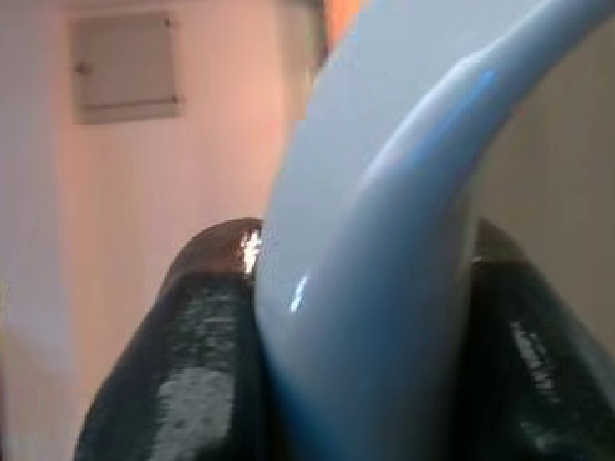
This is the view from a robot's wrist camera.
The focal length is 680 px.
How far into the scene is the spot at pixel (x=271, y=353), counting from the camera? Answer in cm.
The spot at pixel (x=271, y=353) sits about 6.3 cm away.

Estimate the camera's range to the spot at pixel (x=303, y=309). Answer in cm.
The depth is 6.0 cm.

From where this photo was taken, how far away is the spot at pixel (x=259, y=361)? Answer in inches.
2.5 in from the camera.

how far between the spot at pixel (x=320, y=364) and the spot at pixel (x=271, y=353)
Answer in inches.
Best guess: 0.2 in.

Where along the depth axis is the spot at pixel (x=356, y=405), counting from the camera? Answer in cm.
About 6.1 cm.

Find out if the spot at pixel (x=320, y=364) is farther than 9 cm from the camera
no

